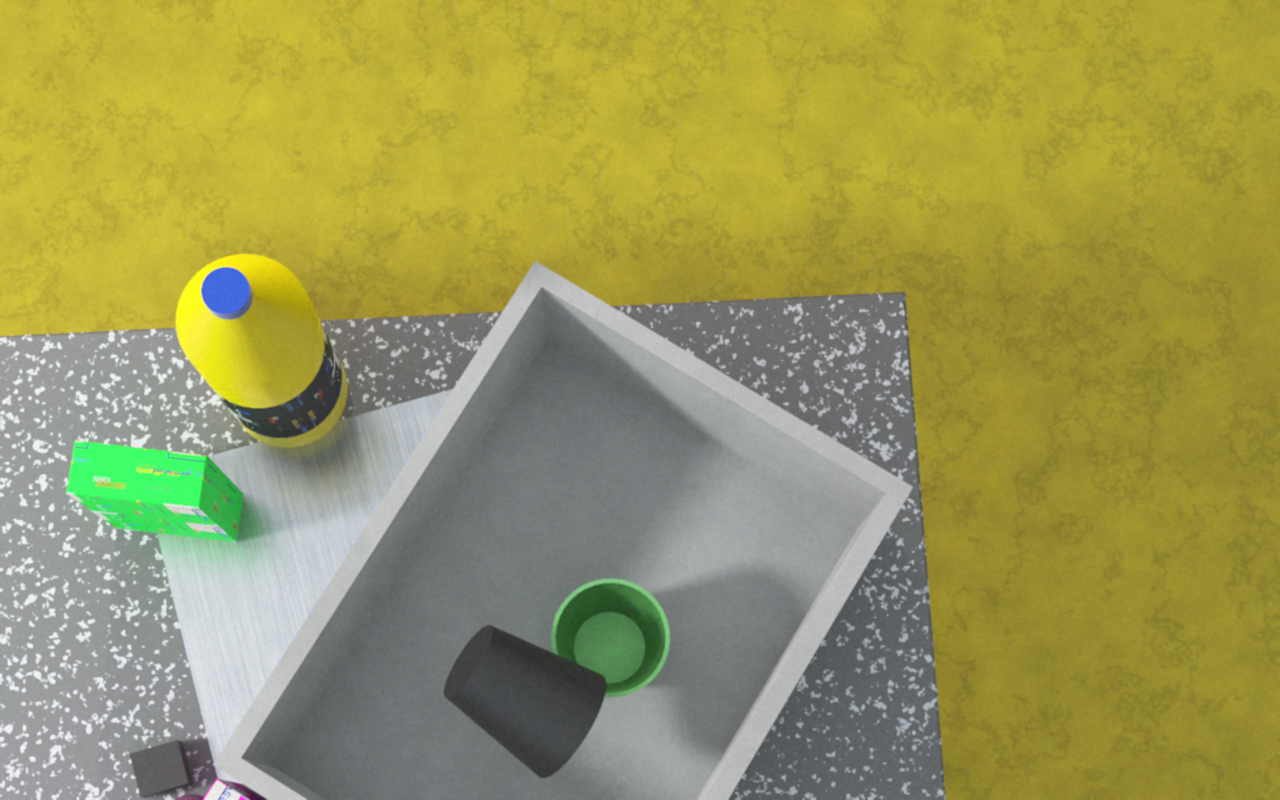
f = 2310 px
Query: How far off is the cup at pixel (526, 697) from whoever took this picture in m?
Result: 1.53 m
Query: How far off is the block at pixel (161, 769) from whoever took this picture in m?
Result: 1.65 m
Query: How far off is the bottle at pixel (262, 349) from whoever took this picture in m?
Result: 1.47 m
Query: How far off is the box at pixel (155, 491) from whoever took this picture in m?
Result: 1.55 m
Query: How far off is the surface at (414, 598) from whoever took this picture in m?
Result: 1.70 m
Query: How far off is the surface at (1033, 544) from whoever took this picture in m?
Result: 2.52 m
Query: Estimate how far from the lens the surface at (164, 317) is. (Unit: m)
Result: 2.55 m
